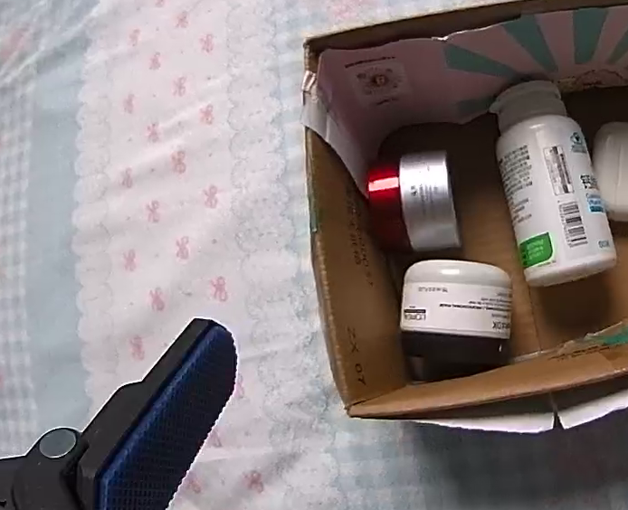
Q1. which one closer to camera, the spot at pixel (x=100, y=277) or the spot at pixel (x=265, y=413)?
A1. spot at pixel (x=265, y=413)

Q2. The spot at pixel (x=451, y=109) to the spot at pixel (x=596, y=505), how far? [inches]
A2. 9.5

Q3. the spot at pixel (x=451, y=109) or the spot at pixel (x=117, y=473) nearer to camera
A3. spot at pixel (x=117, y=473)

